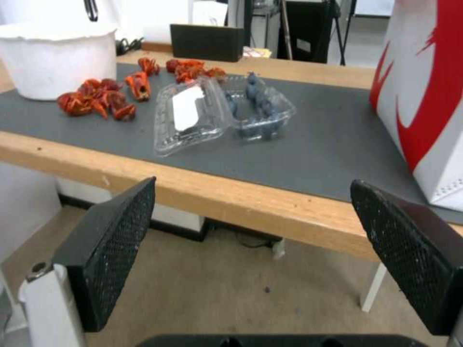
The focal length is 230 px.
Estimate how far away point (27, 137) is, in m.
0.351
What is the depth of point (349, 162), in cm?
30.9
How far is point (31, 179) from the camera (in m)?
1.291
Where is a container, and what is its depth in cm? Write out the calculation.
Pixel: (192, 113)
Endpoints: (154, 125), (226, 100)
Span in the image = √((226 - 154)² + (125 - 100)²) = 76 px
Physical span ≈ 11.8 cm
Distance from the camera = focal length × physical span / span in the image = 230 × 11.8 / 76 = 35.7 cm
